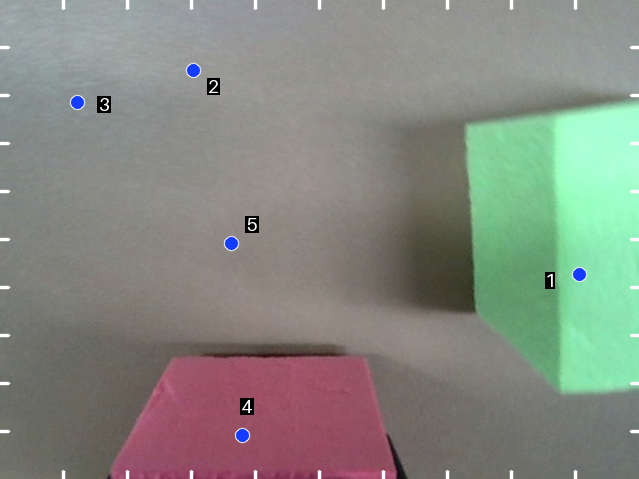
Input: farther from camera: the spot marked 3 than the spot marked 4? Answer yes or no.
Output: Yes.
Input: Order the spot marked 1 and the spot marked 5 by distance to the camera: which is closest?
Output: The spot marked 1.
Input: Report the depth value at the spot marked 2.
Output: Roughly 16.2 centimeters.
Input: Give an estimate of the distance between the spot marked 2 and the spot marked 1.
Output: Roughly 11.9 centimeters.
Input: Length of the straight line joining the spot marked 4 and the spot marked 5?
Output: Roughly 6.8 centimeters.
